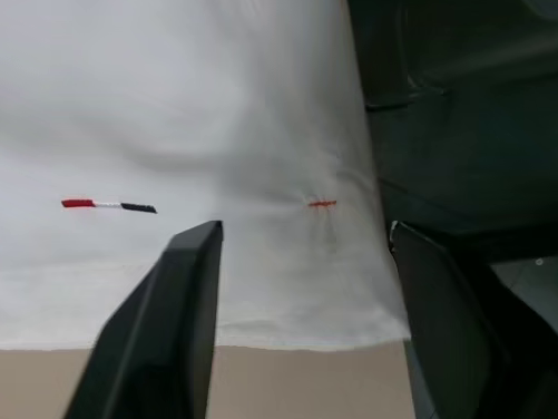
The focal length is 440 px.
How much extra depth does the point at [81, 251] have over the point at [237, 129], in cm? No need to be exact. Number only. 3
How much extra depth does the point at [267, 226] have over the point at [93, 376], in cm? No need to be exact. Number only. 6
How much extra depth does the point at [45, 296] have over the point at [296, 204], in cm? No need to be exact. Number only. 4
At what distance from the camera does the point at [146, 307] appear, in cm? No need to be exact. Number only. 7
